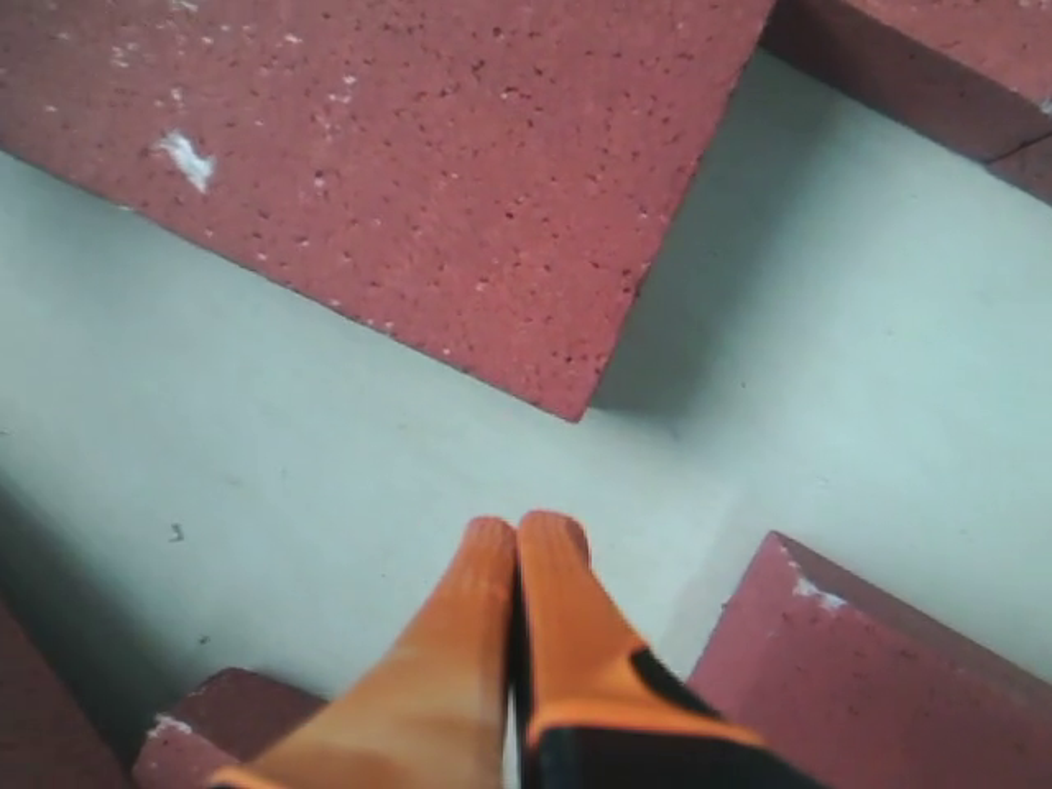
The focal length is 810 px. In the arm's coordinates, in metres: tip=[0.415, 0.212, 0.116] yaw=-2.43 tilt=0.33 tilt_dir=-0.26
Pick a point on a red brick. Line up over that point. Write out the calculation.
Red brick: at (466, 171)
Spot straight below the gripper: (594, 428)
Gap right in the picture ~ -0.030 m
Gap up in the picture ~ 0.071 m
Picture right, in the arm's axes = (cos(yaw), sin(yaw)) = (cos(-2.43), sin(-2.43)) = (-0.757, -0.653)
Picture up, in the arm's axes = (-sin(yaw), cos(yaw)) = (0.653, -0.757)
Move = gap right * picture right + gap up * picture up = -0.030 * (-0.757, -0.653) + 0.071 * (0.653, -0.757) = (0.069, -0.034) m
New position = tip + move = (0.415, 0.212) + (0.069, -0.034) = (0.484, 0.178) m
Length of the move = sqrt(0.069**2 + (-0.034)**2) = 0.077 m
Lined up to begin with (within 0.02 m)? 0.077 >= 0.02, so no
